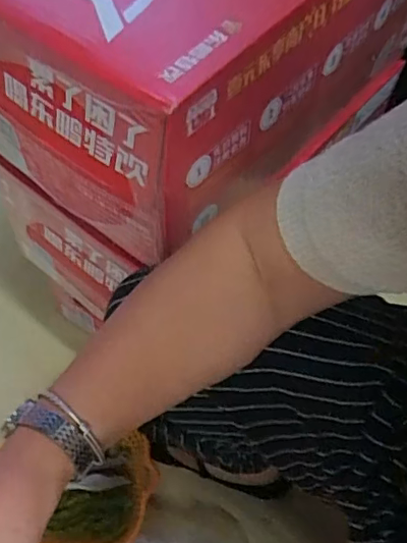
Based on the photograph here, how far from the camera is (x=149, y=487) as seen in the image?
703mm

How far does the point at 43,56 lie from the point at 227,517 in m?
0.609

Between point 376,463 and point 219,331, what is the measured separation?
0.651 ft

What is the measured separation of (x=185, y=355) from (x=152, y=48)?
20.3 cm

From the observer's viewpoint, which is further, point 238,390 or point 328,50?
point 328,50

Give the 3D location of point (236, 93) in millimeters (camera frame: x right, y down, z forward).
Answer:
(21, -124, 421)

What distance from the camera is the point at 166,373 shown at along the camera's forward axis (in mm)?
341

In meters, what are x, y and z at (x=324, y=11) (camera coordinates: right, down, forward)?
(0.085, -0.190, 0.455)

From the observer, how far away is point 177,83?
0.382 metres

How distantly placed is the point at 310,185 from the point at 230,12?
15.7cm

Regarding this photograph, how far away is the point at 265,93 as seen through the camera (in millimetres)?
450

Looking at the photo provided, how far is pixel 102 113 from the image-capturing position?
1.344 feet

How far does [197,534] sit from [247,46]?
0.595 metres

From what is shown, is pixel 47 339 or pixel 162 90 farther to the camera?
pixel 47 339

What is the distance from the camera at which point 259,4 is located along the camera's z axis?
42.0 centimetres

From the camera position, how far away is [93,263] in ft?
1.931

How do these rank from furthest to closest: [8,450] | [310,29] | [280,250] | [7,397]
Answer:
[7,397]
[310,29]
[280,250]
[8,450]

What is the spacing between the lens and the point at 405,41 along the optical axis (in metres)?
0.658

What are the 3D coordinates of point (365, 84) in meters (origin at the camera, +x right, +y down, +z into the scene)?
(0.165, -0.194, 0.649)

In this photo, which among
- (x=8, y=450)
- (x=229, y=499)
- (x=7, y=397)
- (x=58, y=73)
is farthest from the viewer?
(x=7, y=397)

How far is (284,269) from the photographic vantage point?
376 mm

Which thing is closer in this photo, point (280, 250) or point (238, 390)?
point (280, 250)

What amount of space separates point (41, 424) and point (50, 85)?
25.8 centimetres
